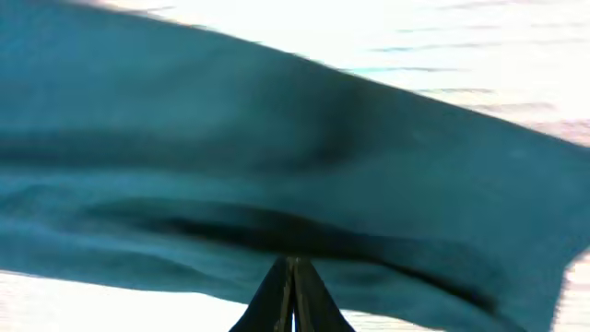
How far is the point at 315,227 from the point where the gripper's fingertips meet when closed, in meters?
0.079

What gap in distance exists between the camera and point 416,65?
151mm

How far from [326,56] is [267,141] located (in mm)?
53

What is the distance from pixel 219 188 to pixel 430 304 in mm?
142

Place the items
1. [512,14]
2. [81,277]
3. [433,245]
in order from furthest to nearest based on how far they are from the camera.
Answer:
[81,277]
[433,245]
[512,14]

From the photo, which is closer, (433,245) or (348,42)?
(348,42)

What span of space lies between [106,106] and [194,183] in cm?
6.4

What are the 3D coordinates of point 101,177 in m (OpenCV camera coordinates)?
(-0.111, 0.007, 0.173)

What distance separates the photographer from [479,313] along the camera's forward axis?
0.578 feet

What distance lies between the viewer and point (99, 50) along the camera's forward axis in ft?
0.516

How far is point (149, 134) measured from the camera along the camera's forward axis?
0.166 meters

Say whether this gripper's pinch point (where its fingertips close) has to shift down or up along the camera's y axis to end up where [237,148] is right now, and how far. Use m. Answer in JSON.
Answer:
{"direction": "up", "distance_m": 0.044}

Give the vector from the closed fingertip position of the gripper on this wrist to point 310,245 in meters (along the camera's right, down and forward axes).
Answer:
(0.011, 0.013, 0.081)

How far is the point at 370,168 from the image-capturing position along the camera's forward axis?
16.3 cm

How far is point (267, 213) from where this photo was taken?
173mm

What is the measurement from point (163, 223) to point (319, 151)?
102 millimetres

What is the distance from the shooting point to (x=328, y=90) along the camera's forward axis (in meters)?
0.155

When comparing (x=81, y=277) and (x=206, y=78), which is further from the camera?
(x=81, y=277)

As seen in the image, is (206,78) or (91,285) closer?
(206,78)

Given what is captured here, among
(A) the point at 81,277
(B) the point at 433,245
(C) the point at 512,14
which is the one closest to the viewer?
(C) the point at 512,14

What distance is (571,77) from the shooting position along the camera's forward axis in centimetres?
14.8

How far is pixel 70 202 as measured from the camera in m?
0.180

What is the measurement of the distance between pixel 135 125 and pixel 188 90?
0.037 meters

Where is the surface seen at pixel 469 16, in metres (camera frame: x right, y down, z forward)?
(0.086, -0.072, 0.144)

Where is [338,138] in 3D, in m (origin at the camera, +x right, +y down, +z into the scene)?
(0.025, -0.014, 0.161)

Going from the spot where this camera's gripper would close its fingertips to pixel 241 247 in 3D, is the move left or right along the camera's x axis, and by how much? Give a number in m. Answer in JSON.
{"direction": "left", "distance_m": 0.031}

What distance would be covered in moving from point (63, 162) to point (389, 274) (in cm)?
20.2
